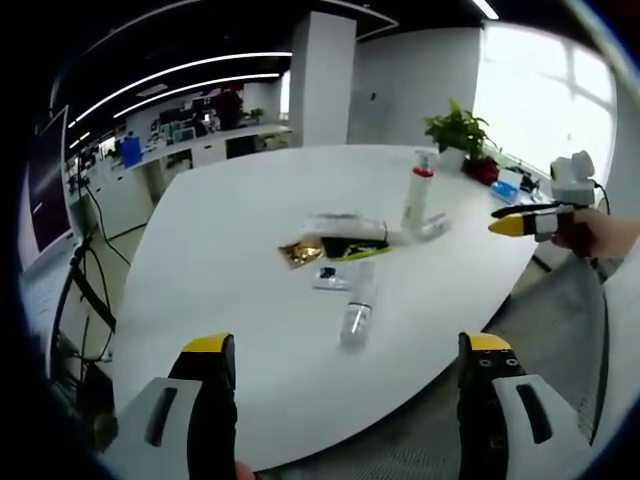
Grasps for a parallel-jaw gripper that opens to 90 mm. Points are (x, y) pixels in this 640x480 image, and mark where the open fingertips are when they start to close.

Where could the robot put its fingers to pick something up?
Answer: [[343, 298], [380, 306]]

